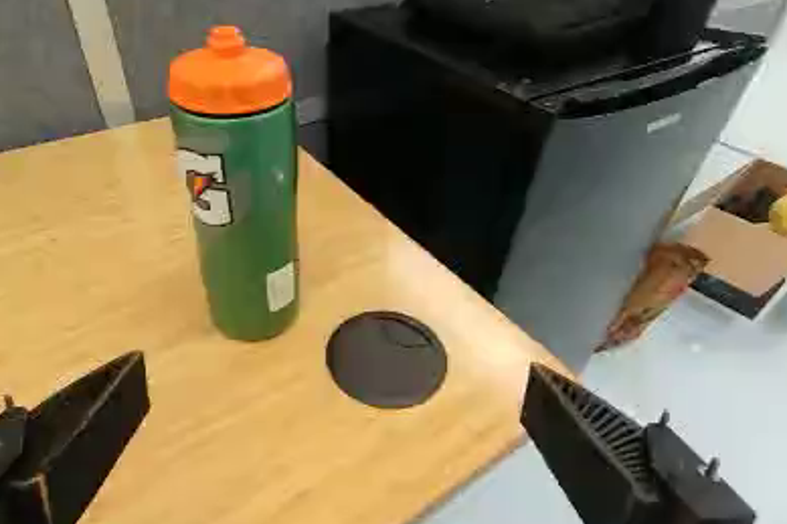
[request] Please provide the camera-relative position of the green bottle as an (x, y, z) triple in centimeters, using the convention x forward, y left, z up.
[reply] (29.7, 5.1, 2.9)
